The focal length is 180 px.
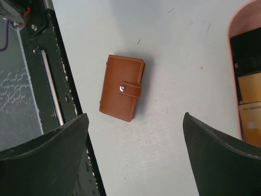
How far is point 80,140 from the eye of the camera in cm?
12.9

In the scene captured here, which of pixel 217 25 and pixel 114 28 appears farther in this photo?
pixel 114 28

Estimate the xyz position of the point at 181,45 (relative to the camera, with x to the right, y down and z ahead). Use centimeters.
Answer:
(7.9, -8.2, 27.0)

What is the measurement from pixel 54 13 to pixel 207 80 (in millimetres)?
375

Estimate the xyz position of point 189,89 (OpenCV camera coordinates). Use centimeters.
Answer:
(8.9, -1.3, 26.5)

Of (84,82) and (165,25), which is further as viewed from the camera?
(84,82)

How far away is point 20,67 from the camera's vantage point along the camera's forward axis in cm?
47.1

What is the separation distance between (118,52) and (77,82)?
4.57 inches

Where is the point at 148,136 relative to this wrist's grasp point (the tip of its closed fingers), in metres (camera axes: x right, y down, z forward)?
(0.027, 0.050, 0.150)

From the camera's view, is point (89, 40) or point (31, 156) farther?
point (89, 40)

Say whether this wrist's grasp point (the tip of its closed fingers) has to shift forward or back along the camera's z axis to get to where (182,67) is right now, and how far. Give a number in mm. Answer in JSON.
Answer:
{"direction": "forward", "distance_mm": 120}

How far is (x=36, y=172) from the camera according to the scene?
7.3cm

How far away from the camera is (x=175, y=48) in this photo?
0.899ft

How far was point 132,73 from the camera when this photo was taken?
0.29 metres

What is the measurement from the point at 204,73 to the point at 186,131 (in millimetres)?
148

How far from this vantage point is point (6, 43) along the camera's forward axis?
0.50 metres

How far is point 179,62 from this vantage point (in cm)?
27.2

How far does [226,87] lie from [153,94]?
0.11 m

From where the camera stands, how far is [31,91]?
448 millimetres

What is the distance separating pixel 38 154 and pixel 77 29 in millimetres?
352

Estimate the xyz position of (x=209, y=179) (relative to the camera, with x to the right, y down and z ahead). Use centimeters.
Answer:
(4.3, 4.4, 9.4)

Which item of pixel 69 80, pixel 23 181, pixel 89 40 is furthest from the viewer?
pixel 69 80

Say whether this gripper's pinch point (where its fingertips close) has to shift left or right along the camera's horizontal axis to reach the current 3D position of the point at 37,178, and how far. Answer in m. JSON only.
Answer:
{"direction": "left", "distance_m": 0.043}

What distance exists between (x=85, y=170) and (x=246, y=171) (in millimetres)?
359

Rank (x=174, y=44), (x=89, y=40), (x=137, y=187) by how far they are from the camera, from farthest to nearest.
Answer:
(x=89, y=40) → (x=137, y=187) → (x=174, y=44)

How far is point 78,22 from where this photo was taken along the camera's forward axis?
37.4 centimetres

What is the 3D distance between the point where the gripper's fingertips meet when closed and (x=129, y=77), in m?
0.15
